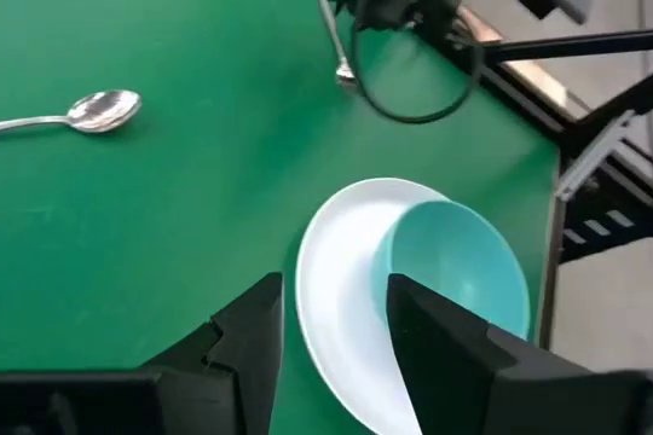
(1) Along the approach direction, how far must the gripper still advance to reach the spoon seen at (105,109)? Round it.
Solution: Around 28 cm
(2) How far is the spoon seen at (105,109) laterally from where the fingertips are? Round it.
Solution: 19 cm left
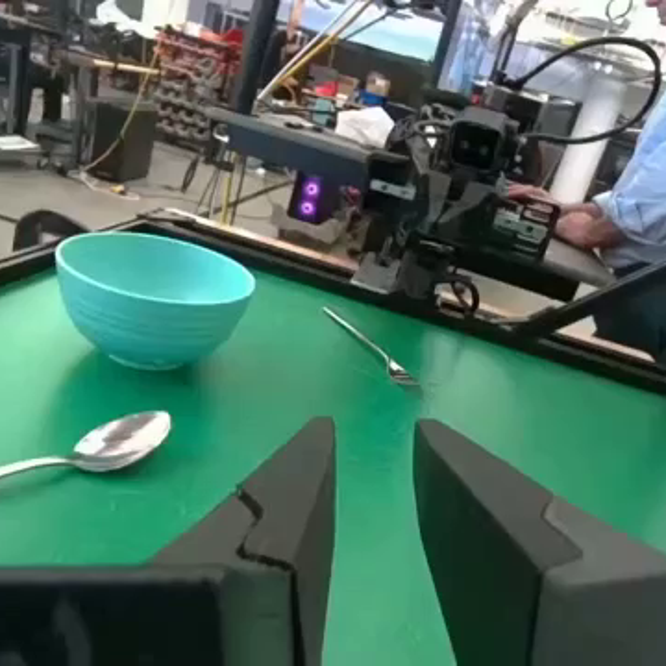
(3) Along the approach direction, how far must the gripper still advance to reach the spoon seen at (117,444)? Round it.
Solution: Around 23 cm
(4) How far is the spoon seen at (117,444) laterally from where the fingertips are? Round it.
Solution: 14 cm left
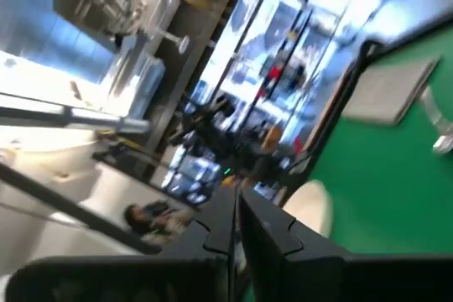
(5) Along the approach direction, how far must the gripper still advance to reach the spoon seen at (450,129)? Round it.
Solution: Around 19 cm
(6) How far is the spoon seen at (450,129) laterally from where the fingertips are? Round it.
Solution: 25 cm right
